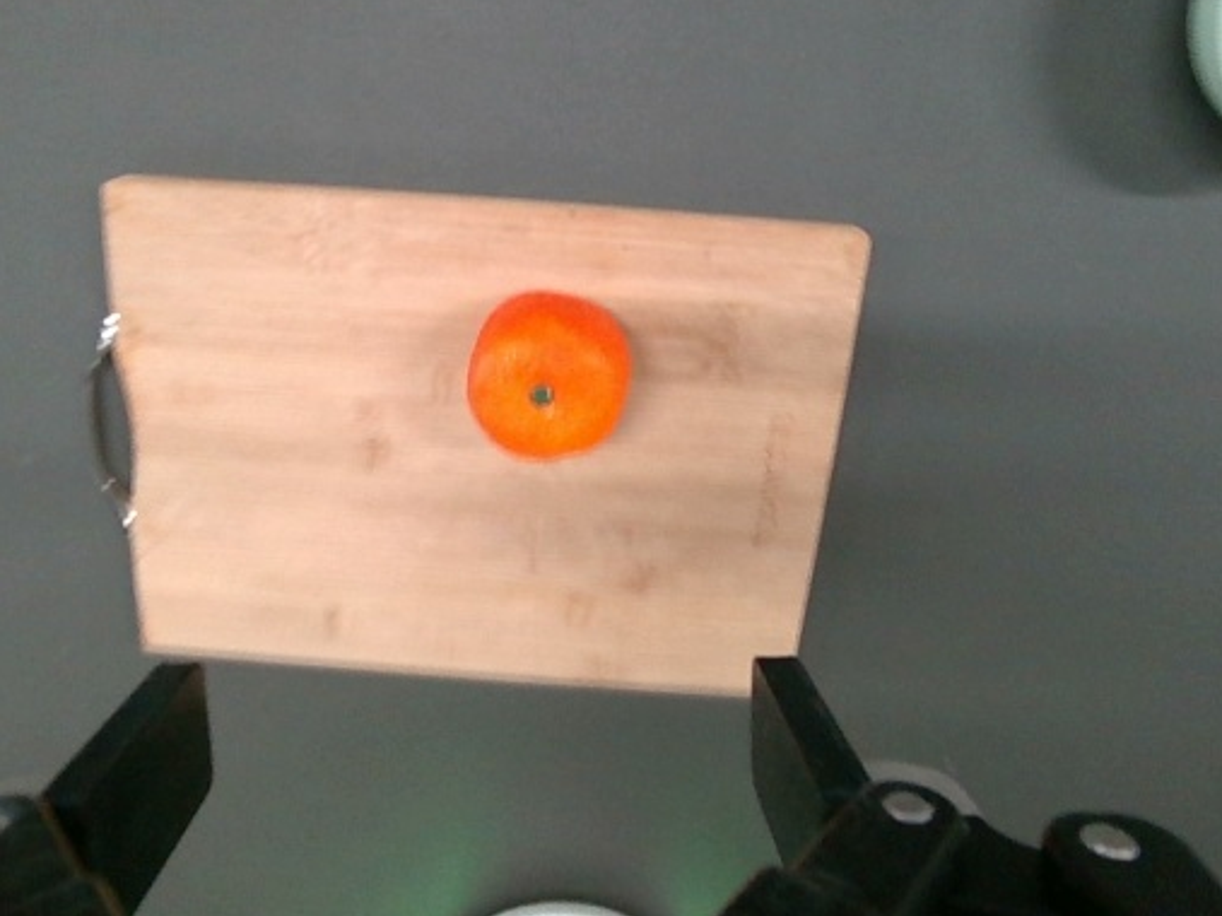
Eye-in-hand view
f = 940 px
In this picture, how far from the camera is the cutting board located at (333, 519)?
~44.9cm
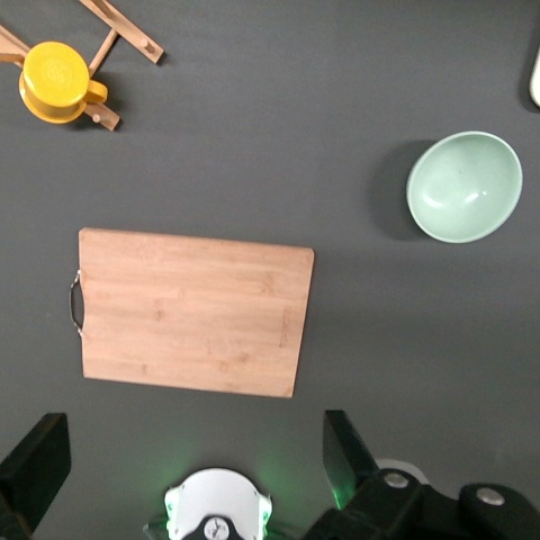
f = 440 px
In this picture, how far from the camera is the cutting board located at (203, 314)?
~64.2cm
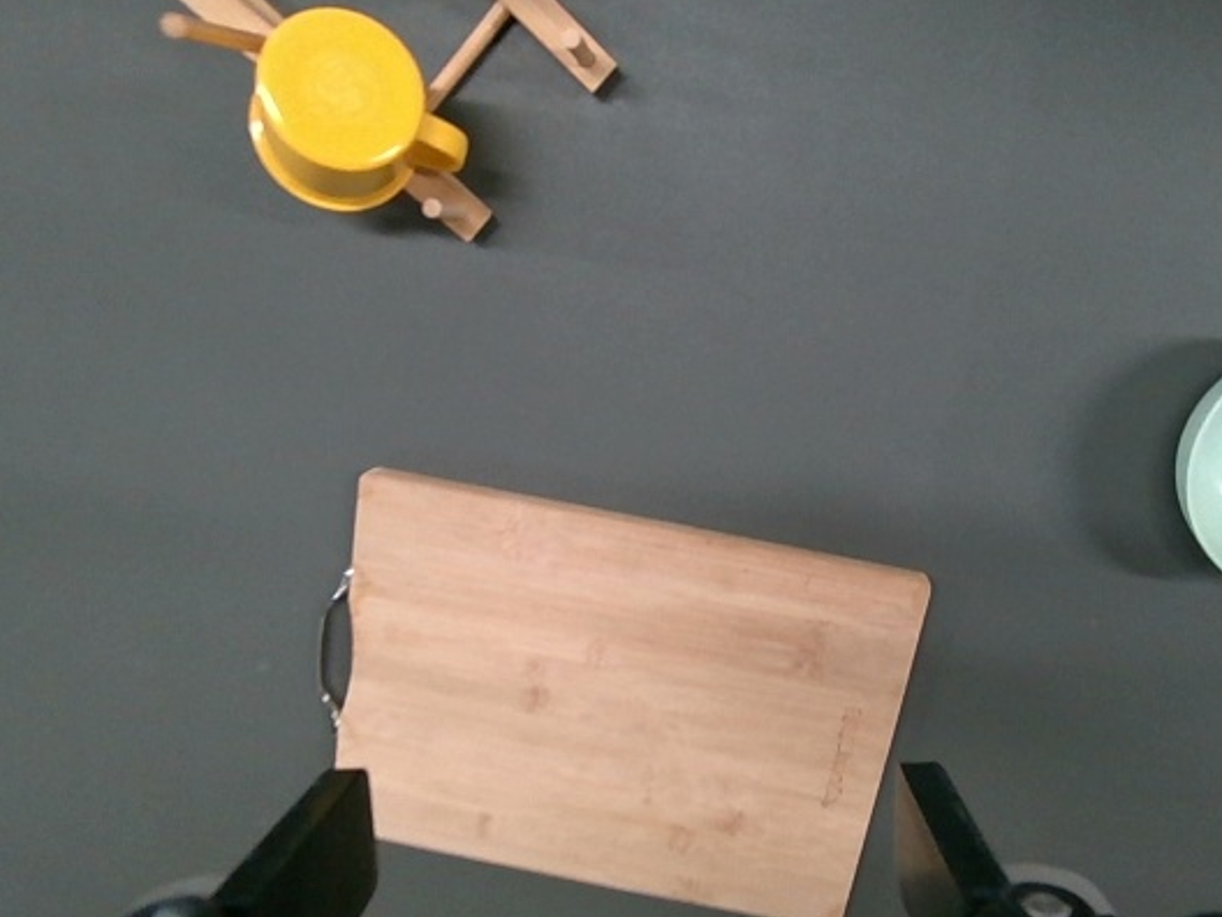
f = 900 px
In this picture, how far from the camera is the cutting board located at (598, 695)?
~53.4cm
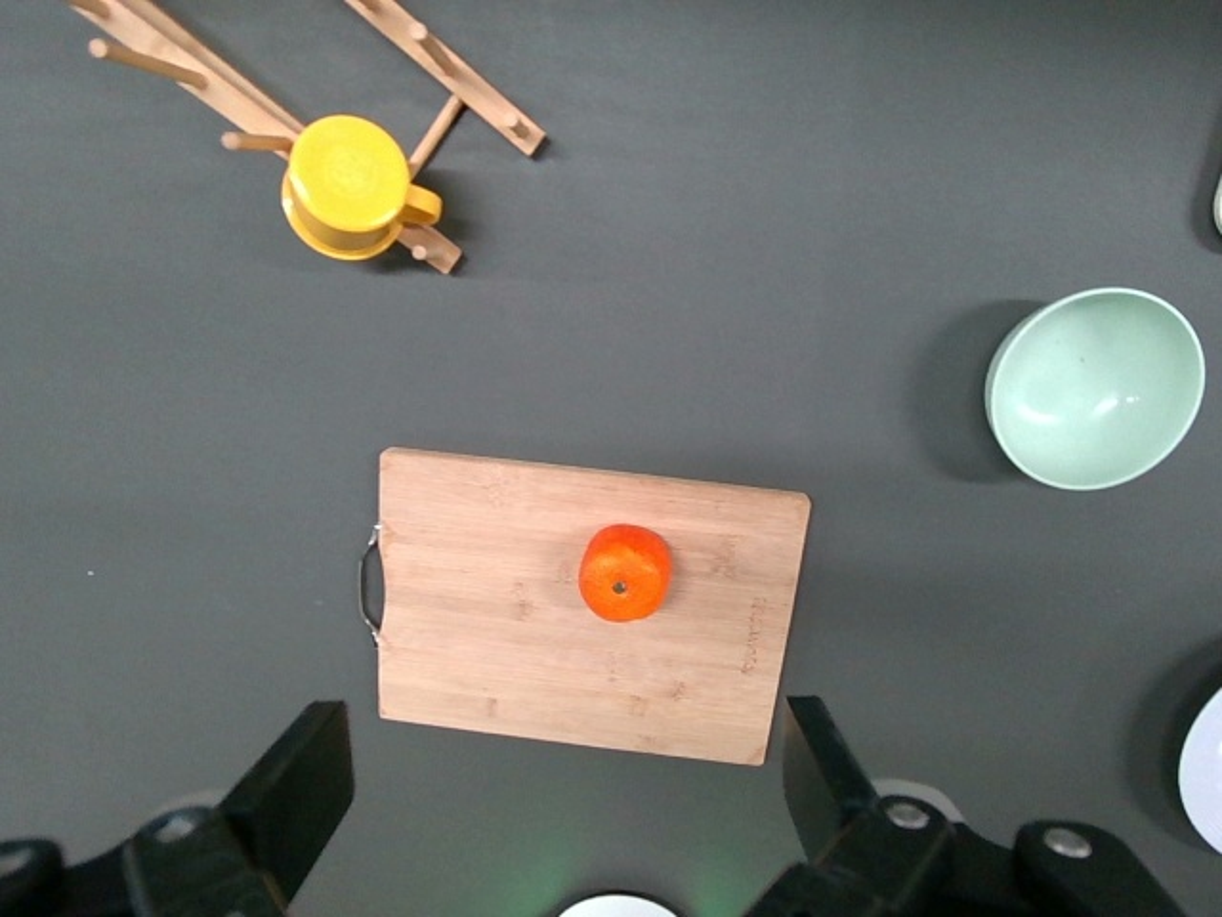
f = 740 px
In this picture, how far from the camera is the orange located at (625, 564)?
~52.2cm
